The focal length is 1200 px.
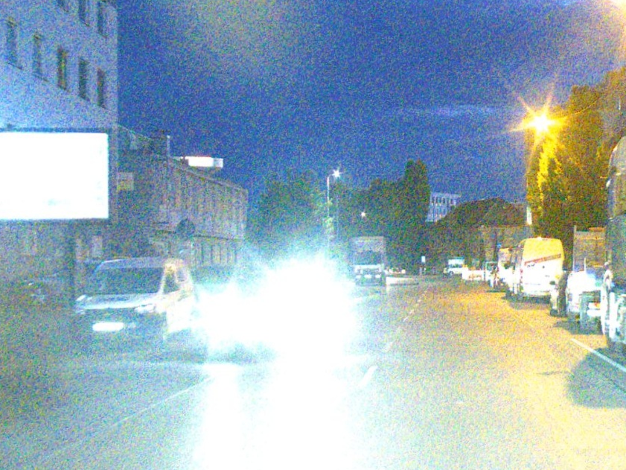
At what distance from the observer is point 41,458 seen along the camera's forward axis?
397 inches

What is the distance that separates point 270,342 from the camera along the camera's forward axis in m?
21.7

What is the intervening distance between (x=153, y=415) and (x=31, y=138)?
27248 mm

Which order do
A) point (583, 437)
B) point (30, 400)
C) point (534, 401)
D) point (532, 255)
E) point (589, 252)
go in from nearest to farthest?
point (583, 437)
point (534, 401)
point (30, 400)
point (589, 252)
point (532, 255)

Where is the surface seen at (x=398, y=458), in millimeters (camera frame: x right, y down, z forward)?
(674, 1680, 9456)

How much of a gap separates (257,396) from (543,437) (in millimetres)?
4602

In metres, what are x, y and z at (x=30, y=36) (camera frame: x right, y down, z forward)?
(-9.98, -6.74, 45.08)

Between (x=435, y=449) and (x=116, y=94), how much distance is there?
158 ft

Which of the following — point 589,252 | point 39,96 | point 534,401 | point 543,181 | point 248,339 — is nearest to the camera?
point 534,401

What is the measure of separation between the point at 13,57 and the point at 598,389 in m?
33.7

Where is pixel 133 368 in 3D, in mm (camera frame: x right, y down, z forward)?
(-2816, 2020, 19643)

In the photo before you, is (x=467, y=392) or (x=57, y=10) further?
(x=57, y=10)

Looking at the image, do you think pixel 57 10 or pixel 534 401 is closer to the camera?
pixel 534 401

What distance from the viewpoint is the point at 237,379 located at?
16.5 meters

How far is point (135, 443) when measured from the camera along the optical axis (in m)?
10.6

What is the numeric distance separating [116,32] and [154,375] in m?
40.6

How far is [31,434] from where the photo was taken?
11.6m

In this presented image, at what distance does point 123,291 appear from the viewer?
2459 cm

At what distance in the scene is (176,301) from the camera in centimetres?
2604

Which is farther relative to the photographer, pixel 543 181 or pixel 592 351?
pixel 543 181

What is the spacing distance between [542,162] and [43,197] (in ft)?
135

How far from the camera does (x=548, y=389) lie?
14526mm

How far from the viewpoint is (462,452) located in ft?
32.0
